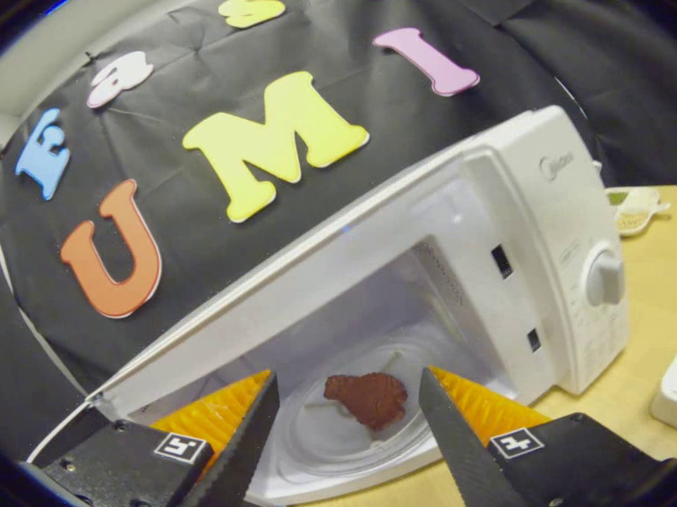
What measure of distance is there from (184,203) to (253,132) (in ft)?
0.749

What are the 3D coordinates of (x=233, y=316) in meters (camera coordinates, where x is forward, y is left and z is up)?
(0.147, 0.058, -0.040)

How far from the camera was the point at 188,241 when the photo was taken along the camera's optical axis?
0.536 m

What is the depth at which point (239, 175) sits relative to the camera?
0.556 m

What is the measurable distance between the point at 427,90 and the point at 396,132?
17.1 cm

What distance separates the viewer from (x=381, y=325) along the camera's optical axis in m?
0.417

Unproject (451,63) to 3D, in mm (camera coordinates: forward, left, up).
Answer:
(552, -298, 574)

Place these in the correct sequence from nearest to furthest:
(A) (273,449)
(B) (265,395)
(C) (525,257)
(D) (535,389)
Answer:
(B) (265,395)
(C) (525,257)
(D) (535,389)
(A) (273,449)

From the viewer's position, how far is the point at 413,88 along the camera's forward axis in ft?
1.859

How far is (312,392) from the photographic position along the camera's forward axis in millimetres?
352

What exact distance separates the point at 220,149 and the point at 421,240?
1.835ft

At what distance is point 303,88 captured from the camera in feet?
1.840

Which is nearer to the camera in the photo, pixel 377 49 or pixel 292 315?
pixel 292 315

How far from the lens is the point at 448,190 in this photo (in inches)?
5.65

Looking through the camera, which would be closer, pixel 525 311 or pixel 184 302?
pixel 525 311

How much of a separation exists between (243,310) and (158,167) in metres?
0.574

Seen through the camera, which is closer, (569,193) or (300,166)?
(569,193)

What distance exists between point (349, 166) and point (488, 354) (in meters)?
0.495

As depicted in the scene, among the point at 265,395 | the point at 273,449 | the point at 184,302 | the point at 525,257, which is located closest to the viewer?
the point at 265,395

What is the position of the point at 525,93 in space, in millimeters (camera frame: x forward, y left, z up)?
(568, -539, 534)

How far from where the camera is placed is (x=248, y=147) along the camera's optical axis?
55.7cm

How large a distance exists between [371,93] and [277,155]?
0.911 feet

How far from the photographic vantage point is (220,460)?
60 mm
